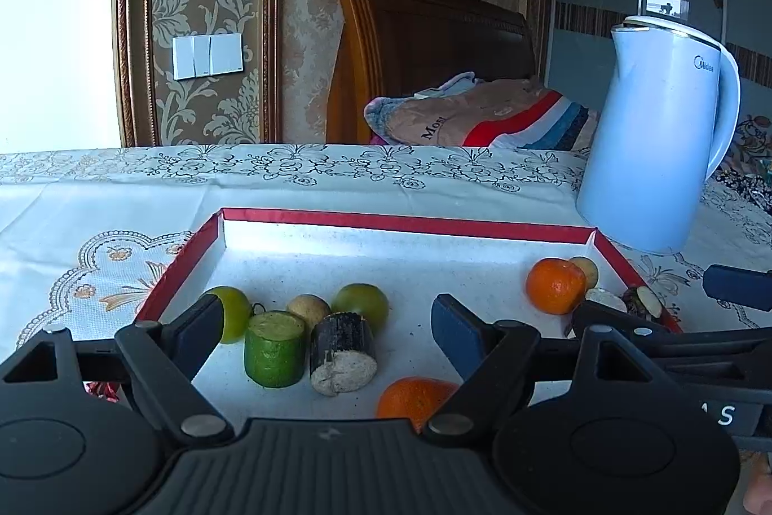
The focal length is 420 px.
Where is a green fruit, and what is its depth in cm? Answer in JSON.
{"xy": [365, 299], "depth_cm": 23.3}
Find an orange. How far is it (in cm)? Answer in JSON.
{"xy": [556, 284], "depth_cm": 24.6}
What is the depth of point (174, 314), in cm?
23.4
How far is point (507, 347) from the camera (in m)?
0.085
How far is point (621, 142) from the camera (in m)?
0.343
